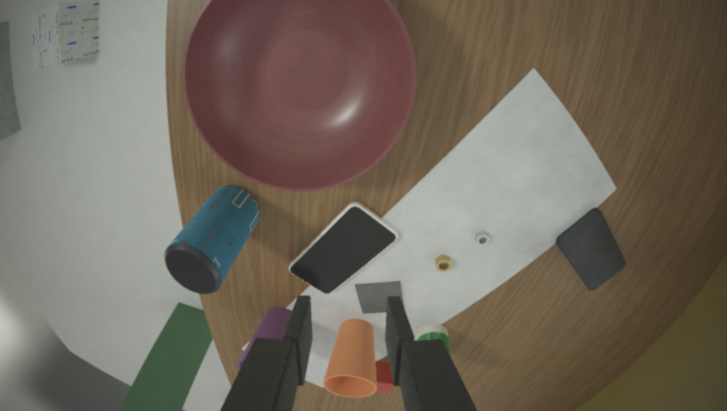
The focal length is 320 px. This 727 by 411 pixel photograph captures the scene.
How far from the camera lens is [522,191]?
0.33m

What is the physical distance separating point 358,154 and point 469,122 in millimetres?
116

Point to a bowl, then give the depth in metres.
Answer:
(299, 87), 0.288 metres

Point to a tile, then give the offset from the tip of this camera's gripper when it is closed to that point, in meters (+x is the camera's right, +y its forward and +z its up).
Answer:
[377,295], offset (0.027, 0.277, -0.069)

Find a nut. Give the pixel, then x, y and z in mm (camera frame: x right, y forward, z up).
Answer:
(443, 266), at (102, 389, -78)

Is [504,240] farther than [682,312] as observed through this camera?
No

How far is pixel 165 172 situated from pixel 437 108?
1.46 m

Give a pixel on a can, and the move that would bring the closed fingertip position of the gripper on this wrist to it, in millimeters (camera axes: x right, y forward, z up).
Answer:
(213, 240), offset (-136, 125, 24)

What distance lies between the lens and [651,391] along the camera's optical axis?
1.484 ft

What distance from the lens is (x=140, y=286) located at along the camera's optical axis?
6.060 ft

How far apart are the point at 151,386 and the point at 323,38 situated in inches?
77.65

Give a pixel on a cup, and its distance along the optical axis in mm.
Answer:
(352,360), 391 mm

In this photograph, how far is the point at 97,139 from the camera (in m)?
1.25

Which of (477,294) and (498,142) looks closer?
(498,142)

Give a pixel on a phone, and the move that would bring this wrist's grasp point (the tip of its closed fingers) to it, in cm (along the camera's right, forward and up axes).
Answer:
(343, 248), offset (-1.7, 22.9, 0.5)

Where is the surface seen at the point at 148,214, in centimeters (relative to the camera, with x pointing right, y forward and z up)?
(-118.8, 147.2, -5.0)

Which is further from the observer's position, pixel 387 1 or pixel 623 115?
pixel 623 115

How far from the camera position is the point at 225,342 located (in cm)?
55.4

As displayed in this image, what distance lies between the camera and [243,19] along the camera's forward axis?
0.24m

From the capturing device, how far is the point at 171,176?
133.0cm

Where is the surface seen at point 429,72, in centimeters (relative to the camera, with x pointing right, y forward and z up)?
(6.2, 27.4, 12.5)

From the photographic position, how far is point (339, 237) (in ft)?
1.22

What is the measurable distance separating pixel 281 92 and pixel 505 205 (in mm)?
273
